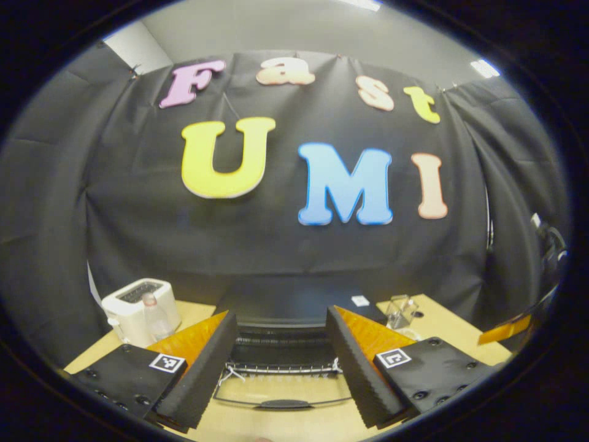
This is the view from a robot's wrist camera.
Distance of the spot at (x=273, y=151) from the lens, in cm? Digits only.
63.0
what is distance of the spot at (x=402, y=329) to the camera
[cm] Digits only.
45.3
how far is it the spot at (x=402, y=329) to the spot at (x=329, y=283)
[cm] Digits only.
31.4
Are the camera and the spot at (x=268, y=359) less than 70 cm apart? (yes/no)
Yes
Would you say the spot at (x=311, y=164) sits under 30 cm away from the camera? (yes/no)
No
Looking at this photo, what's the depth of the spot at (x=355, y=218), in cm? Digits only.
64.5
Tell me the distance from the camera to the spot at (x=329, y=283). [cm] Digits only.
51.9
